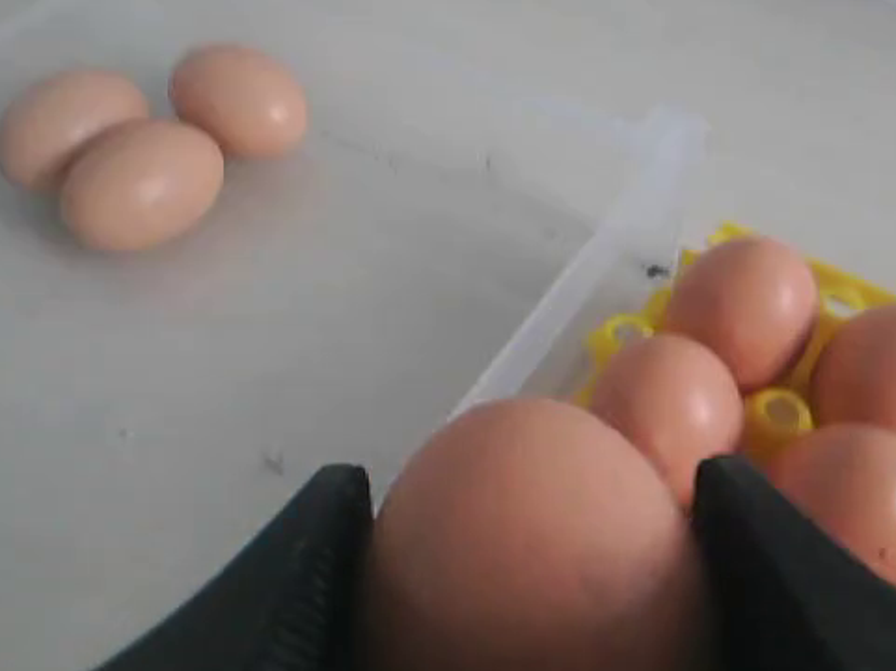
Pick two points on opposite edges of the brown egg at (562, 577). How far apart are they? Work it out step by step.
True span ≈ 3.7 cm
Endpoints: (366, 577), (703, 577)
Span in pixels = 703 - 366 = 337 px
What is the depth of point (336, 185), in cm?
36.9
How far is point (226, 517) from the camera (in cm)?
27.5
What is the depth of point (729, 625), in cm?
10.3
